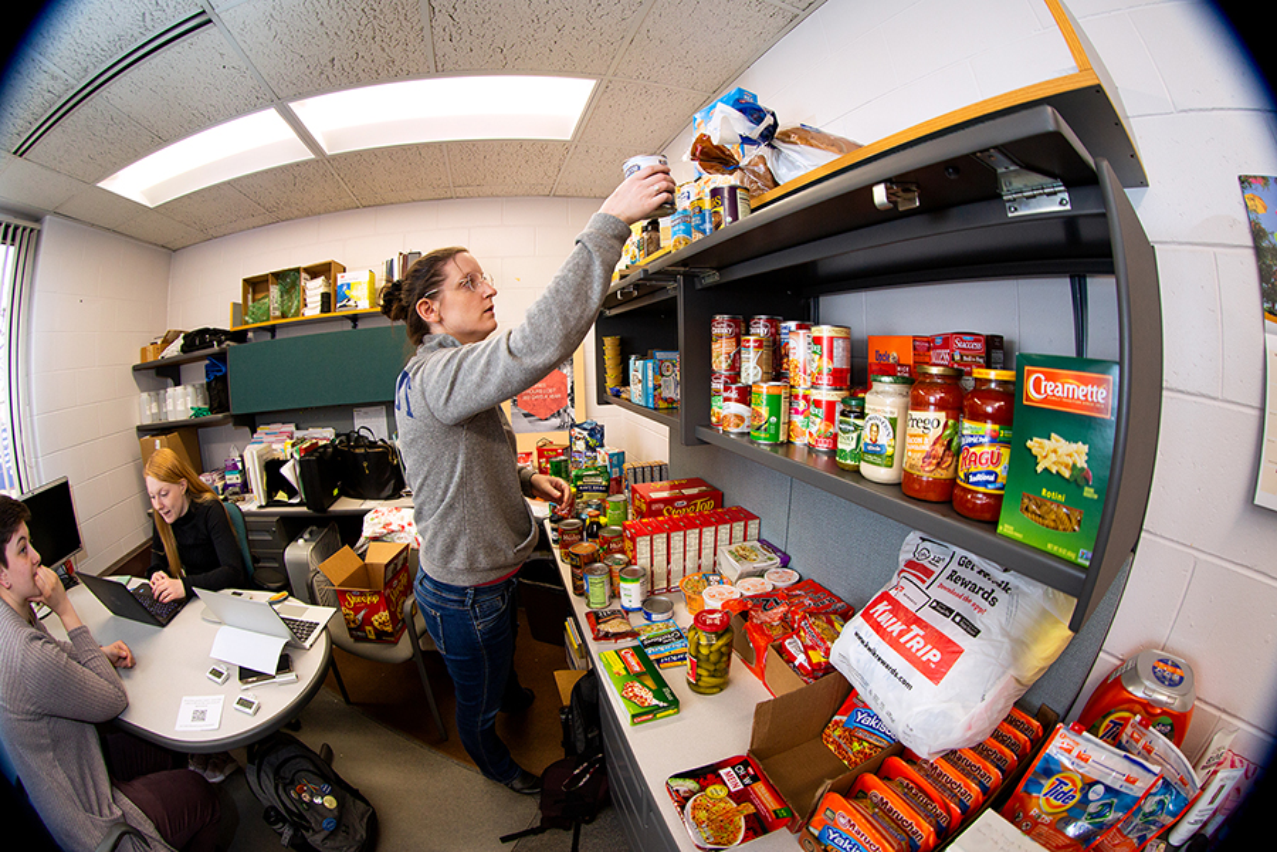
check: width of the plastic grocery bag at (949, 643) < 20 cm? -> no
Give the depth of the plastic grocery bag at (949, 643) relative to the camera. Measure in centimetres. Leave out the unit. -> 82.3
